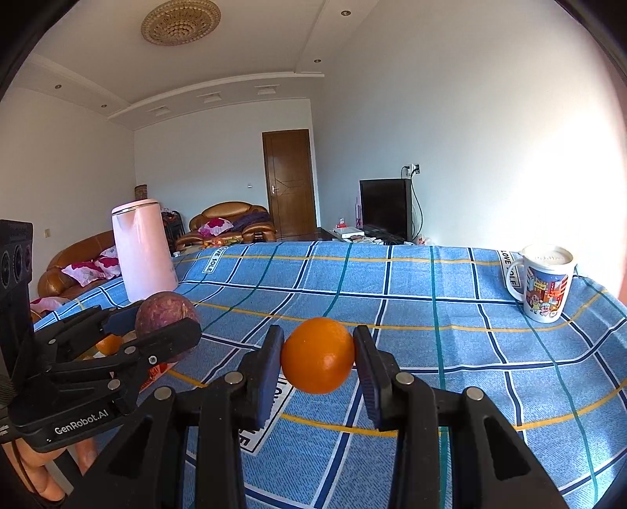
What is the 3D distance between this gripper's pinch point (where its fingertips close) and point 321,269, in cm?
31.0

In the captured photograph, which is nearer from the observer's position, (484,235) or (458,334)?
(458,334)

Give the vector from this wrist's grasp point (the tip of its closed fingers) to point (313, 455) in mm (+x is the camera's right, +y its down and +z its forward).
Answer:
(-4, 103, 12)

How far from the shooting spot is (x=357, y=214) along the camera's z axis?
2.595 metres

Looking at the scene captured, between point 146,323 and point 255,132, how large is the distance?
4.597 metres

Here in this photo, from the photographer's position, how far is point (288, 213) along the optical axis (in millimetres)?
4479

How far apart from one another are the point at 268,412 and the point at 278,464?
0.362 ft

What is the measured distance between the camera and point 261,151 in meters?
3.961

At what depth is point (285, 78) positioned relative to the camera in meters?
2.843

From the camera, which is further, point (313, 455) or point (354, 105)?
point (354, 105)

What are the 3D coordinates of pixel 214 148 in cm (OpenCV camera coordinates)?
(-184.0, -220.6, 368.5)

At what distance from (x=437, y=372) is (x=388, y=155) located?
2.062m

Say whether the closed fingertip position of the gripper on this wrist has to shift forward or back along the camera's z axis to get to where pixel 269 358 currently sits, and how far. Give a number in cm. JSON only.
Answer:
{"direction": "back", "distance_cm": 3.9}

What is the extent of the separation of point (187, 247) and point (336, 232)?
82.84 inches

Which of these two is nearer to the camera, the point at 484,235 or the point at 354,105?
the point at 484,235

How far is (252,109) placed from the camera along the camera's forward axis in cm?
363.1

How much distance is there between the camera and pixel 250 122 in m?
3.714

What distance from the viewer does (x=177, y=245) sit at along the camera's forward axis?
3.131 metres

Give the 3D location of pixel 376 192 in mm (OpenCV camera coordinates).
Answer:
(494, -639, 1863)

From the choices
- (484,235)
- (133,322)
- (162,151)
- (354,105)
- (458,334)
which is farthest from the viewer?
(162,151)

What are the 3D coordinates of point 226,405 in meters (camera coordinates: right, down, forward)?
(-0.028, 0.042, 0.063)

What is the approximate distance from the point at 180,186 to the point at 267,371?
466.3 centimetres

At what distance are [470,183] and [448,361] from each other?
1.271 meters

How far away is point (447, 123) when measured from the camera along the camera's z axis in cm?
110.1

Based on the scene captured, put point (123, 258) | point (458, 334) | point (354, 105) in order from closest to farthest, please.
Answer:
point (458, 334) < point (123, 258) < point (354, 105)

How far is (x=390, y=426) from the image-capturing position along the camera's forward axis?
0.064m

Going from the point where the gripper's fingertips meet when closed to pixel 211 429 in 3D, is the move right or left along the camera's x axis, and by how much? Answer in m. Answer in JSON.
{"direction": "left", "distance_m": 0.031}
